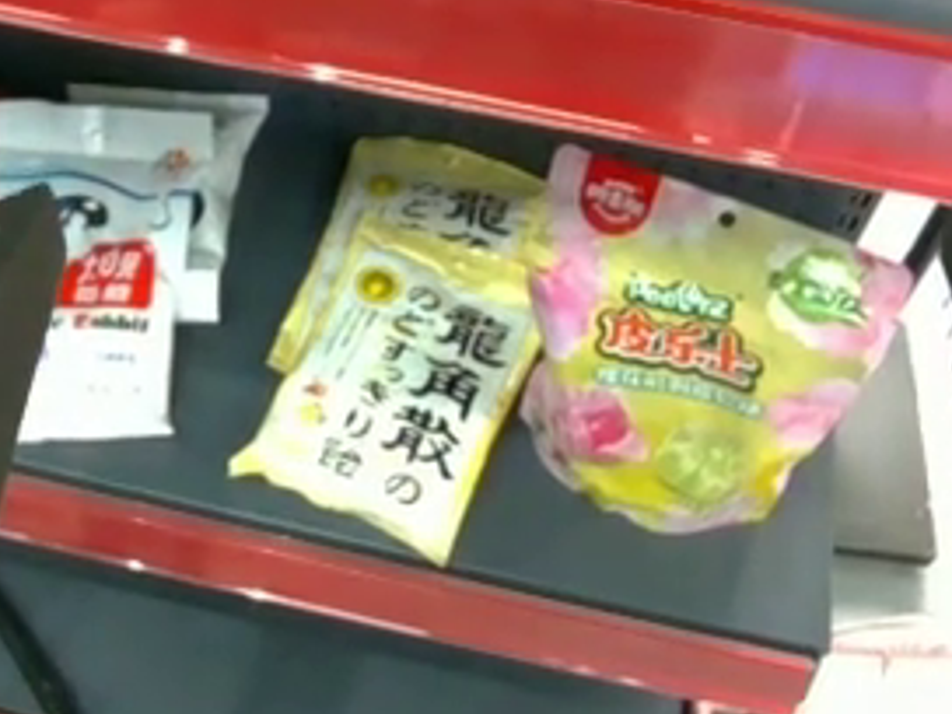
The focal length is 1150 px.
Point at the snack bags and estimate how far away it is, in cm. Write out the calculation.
Location: (411, 351)
Opposite edges: (312, 340), (501, 424)
Size in the image = sqrt((501 - 312)^2 + (424 - 340)^2) = 207 px
Physical size: about 11.9 cm
Depth = focal length * physical size / size in the image = 1150 * 11.9 / 207 = 66.1 cm
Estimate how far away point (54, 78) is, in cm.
82.7
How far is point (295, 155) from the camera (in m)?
0.784
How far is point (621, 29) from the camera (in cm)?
28.5
